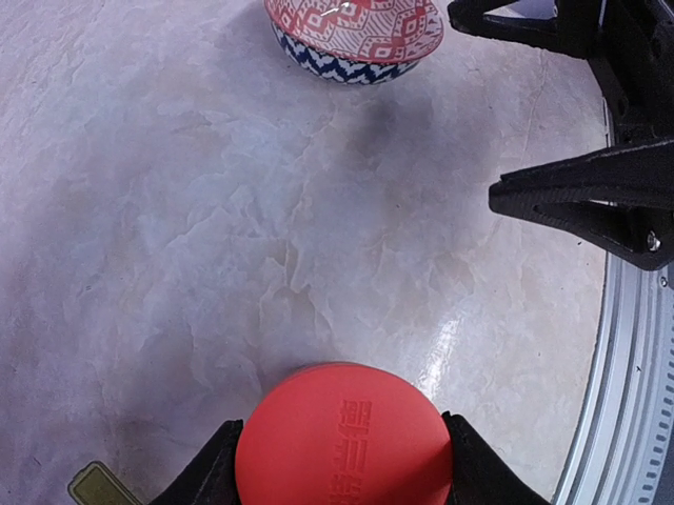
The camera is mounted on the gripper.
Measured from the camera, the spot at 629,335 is two hundred twenty-four millimetres away.
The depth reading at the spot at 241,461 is seventy-four millimetres.
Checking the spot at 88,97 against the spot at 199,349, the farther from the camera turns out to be the spot at 88,97.
